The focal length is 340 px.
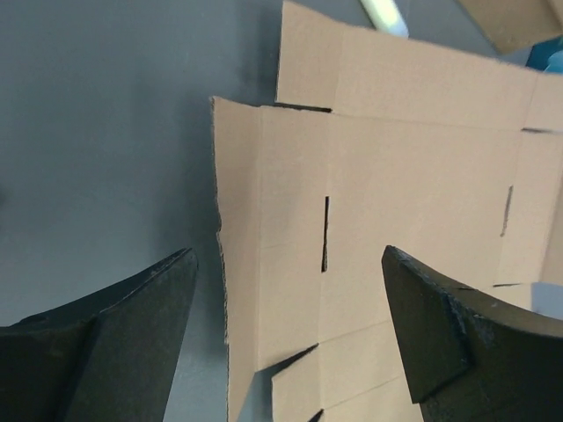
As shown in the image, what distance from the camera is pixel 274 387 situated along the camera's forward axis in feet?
0.79

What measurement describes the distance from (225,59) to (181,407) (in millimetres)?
226

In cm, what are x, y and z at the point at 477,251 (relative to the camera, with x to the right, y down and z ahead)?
(21.4, 4.4, 38.2)

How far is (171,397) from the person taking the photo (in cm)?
21.8

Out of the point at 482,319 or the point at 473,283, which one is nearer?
the point at 482,319

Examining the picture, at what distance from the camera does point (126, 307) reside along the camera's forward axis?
0.287 feet

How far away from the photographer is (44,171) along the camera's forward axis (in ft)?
0.56

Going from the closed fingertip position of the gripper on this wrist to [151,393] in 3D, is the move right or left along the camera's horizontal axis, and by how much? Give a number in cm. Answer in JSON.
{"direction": "left", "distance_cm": 4.1}

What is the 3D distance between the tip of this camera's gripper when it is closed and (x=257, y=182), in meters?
0.09

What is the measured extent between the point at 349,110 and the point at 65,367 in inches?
9.41

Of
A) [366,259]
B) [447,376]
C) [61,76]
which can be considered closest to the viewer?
[447,376]

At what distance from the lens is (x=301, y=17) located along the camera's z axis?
21.0 cm

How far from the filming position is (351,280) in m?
0.29

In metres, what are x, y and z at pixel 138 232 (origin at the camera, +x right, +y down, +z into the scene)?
(-0.086, 0.012, 0.199)

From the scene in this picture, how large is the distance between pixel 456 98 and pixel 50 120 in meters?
0.32

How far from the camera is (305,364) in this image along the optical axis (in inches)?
10.67

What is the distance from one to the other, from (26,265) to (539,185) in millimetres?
488

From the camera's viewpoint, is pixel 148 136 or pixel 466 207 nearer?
pixel 148 136

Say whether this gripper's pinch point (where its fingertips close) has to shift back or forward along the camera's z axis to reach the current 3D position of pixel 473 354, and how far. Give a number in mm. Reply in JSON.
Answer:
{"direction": "back", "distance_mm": 74}

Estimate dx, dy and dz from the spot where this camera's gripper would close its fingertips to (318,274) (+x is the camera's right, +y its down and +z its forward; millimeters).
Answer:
(24, 31, 123)

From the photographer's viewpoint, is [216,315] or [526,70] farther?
[526,70]

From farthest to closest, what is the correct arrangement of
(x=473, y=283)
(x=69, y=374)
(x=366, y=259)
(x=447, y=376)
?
1. (x=473, y=283)
2. (x=366, y=259)
3. (x=447, y=376)
4. (x=69, y=374)

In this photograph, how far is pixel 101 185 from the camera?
18.6 centimetres

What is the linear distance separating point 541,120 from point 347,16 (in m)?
0.26

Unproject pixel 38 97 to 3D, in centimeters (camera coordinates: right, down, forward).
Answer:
(-12.2, -5.7, 16.8)

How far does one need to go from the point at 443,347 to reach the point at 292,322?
0.603 feet

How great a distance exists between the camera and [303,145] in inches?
9.49
